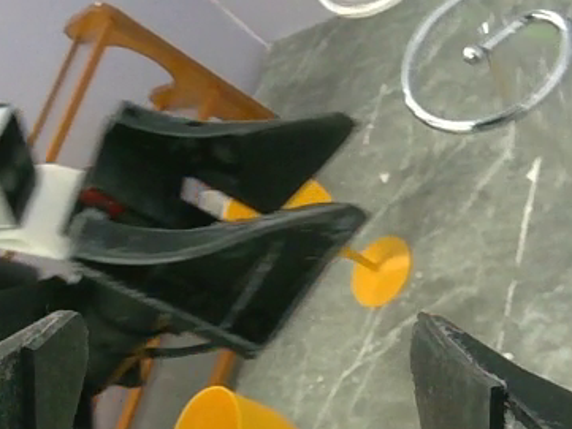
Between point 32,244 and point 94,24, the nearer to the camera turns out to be point 32,244.
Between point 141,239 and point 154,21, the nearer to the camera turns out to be point 141,239.
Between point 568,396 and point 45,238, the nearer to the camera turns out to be point 568,396.
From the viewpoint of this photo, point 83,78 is 67 centimetres away.
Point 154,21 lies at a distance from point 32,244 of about 73 centimetres.
